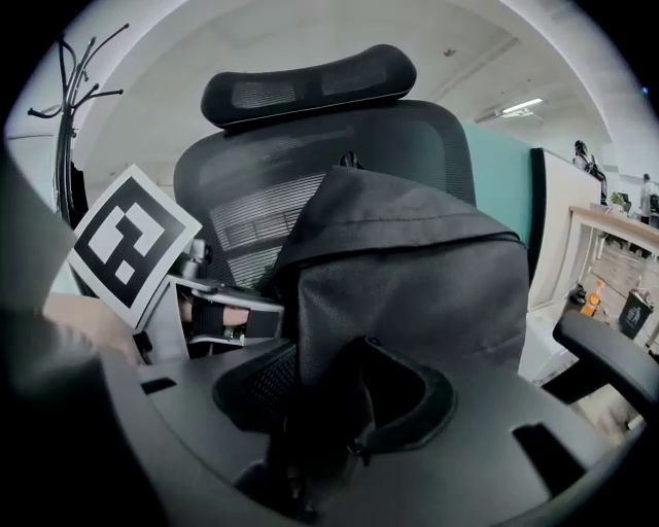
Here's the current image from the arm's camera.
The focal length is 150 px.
Q: What's the distance to the surface at (209,220) from the camera position?
A. 103 mm
B. 200 mm
C. 54 mm
A: B. 200 mm
Q: Taking 400 mm as the threshold, is the surface at (424,184) beyond it from the camera?
A. Yes
B. No
A: B. No
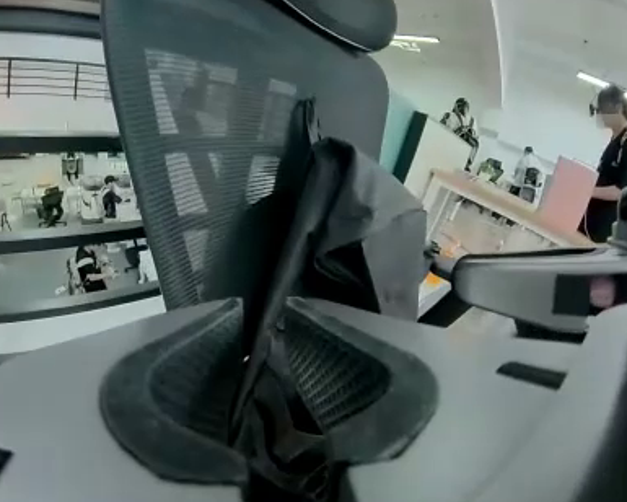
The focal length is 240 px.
Q: What's the distance to the surface at (183,248) from the camera position?
A. 417 mm
B. 192 mm
C. 283 mm
A: B. 192 mm
Q: Taking 1500 mm as the threshold, is the surface at (419,158) beyond it from the camera?
A. Yes
B. No
A: B. No
